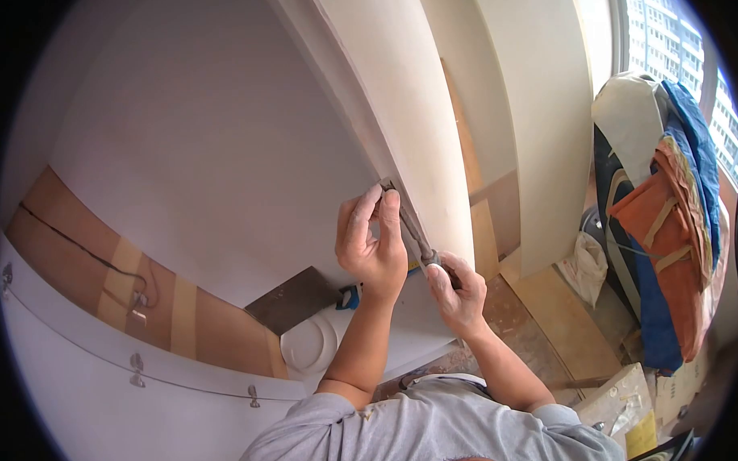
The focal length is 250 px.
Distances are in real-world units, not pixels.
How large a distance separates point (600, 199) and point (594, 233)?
56.1cm

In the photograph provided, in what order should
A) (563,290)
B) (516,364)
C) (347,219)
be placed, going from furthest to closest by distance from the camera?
1. (563,290)
2. (516,364)
3. (347,219)

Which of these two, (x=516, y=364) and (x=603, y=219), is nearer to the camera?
(x=516, y=364)

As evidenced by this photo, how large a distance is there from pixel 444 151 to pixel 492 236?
1206 millimetres

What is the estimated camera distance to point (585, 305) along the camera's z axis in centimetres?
110.6

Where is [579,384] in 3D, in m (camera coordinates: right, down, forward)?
(1.274, 0.931, 0.865)

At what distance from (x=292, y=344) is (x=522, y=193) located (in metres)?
1.515

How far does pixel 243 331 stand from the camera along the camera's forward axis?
118.3cm

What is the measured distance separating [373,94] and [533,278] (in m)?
1.720

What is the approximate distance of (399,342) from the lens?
119.2 centimetres

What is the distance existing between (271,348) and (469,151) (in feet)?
4.874

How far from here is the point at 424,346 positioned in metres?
1.236

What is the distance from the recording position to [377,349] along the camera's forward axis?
1.186ft

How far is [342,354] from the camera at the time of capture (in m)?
0.382

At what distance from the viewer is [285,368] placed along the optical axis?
1297 mm

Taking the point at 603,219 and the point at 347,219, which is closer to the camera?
the point at 347,219

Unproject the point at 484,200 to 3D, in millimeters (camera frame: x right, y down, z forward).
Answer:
(582, -157, 1156)

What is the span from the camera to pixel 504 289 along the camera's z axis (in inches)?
58.97

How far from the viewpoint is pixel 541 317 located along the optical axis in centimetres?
124.6

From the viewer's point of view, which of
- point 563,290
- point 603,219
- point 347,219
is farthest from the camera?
point 563,290

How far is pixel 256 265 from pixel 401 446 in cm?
129.9

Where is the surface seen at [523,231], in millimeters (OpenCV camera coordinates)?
(836, 2, 1158)
